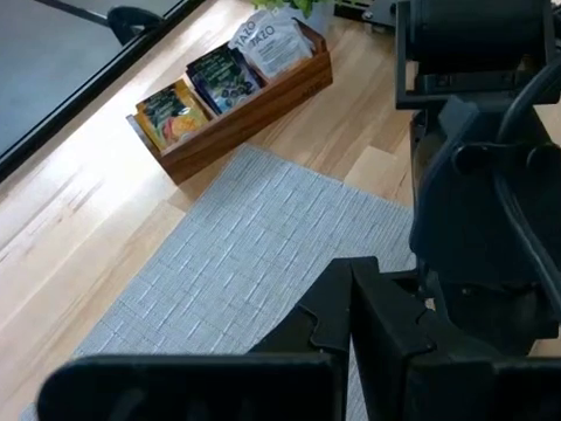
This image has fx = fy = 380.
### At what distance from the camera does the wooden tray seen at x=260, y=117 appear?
It's about 47.4 cm away.

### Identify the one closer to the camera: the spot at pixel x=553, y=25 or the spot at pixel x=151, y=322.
Pretty sure it's the spot at pixel x=553, y=25.

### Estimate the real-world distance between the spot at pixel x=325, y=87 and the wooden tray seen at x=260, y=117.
Around 9.9 cm, point to point.

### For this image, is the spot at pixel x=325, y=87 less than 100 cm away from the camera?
Yes.

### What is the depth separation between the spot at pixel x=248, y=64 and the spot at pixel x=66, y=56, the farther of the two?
186.3 cm more distance.

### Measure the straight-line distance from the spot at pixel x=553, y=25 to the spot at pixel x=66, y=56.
It comes to 267.2 cm.

